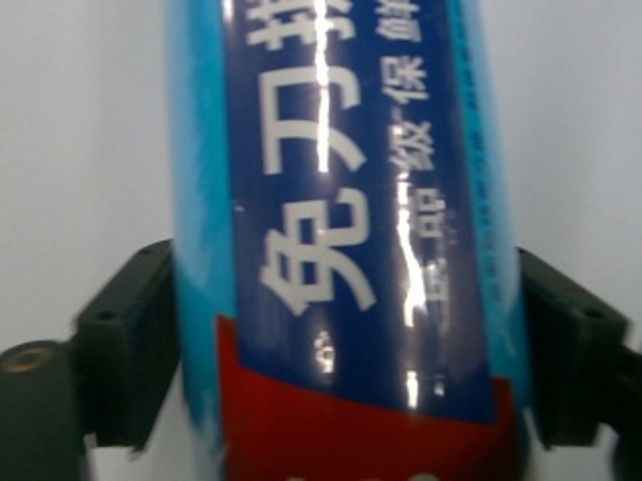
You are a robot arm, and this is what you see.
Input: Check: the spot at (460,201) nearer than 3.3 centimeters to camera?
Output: no
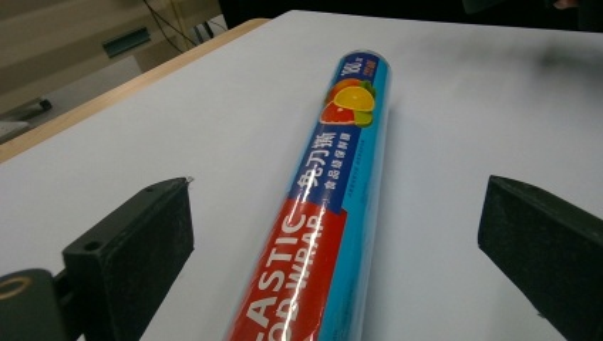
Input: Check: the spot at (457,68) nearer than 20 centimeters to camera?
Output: no
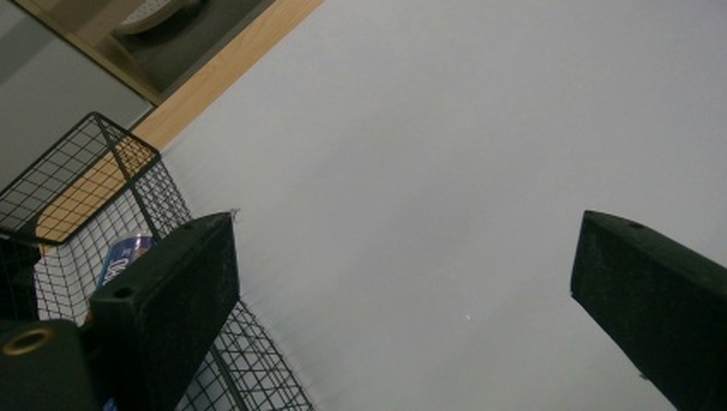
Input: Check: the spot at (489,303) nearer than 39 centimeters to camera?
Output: yes
